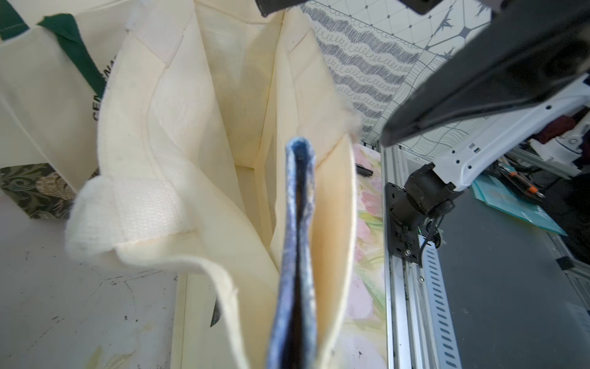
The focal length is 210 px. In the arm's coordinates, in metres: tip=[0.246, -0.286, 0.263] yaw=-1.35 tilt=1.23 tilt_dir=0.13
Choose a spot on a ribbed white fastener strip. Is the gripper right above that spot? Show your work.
Ribbed white fastener strip: pixel (143, 211)
Spot straight below the gripper: (246, 354)
Error right in the image ≈ -0.068 m
Error up in the image ≈ 0.025 m
Image right, in the arm's axes = (cos(yaw), sin(yaw)) = (cos(-1.35), sin(-1.35)) = (0.219, -0.976)
Image up, in the arm's axes = (-sin(yaw), cos(yaw)) = (0.976, 0.219)
Move = error right · image right + error up · image up = -0.068 · (0.219, -0.976) + 0.025 · (0.976, 0.219) = (0.010, 0.072) m
Goal = tip + move = (0.246, -0.286) + (0.010, 0.072) = (0.256, -0.214) m
Distance to move = √(0.010² + 0.072²) = 0.073 m
Lined up (within 0.02 m)? 0.073 ≥ 0.02, so no
